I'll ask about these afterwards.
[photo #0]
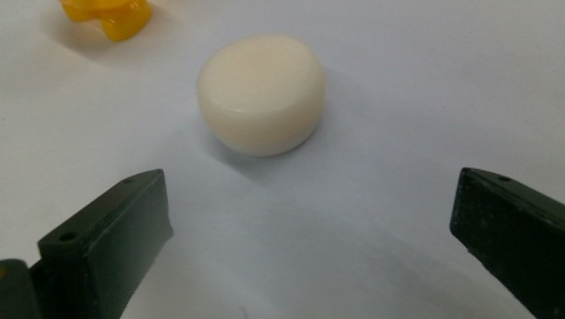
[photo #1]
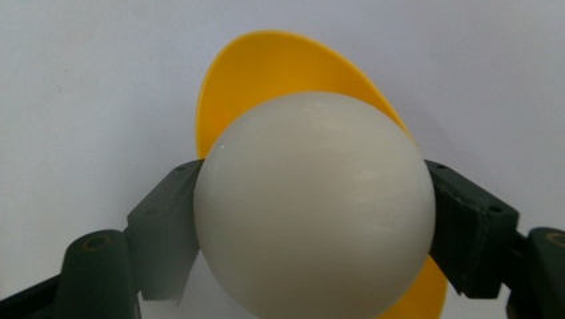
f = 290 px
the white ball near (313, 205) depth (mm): 61
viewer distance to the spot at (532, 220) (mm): 146
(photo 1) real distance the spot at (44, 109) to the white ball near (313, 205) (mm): 209
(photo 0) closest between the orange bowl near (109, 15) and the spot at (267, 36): spot at (267, 36)
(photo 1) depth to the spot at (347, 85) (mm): 113
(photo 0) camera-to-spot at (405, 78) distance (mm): 178
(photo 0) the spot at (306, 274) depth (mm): 127
